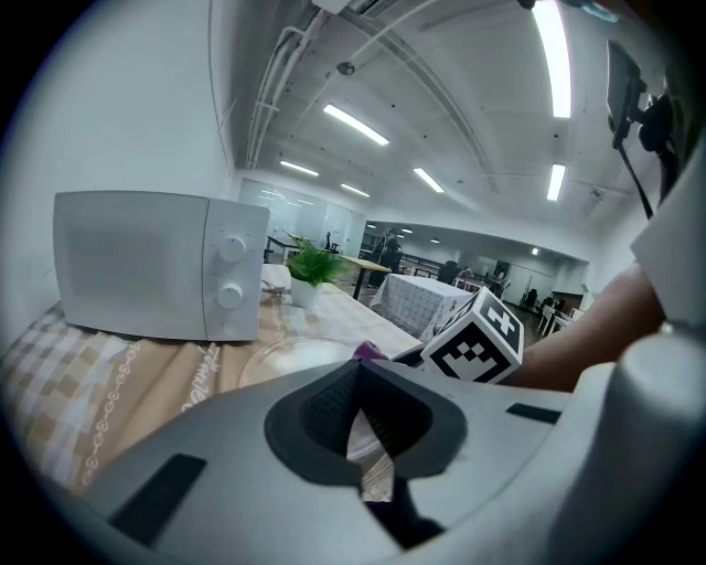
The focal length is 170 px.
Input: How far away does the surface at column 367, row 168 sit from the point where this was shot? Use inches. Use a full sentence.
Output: The depth of the surface at column 367, row 168 is 185.6 in.
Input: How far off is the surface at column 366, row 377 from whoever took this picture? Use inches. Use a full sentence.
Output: Looking through the camera, the surface at column 366, row 377 is about 3.7 in away.
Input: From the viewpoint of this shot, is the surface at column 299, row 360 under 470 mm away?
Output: Yes.
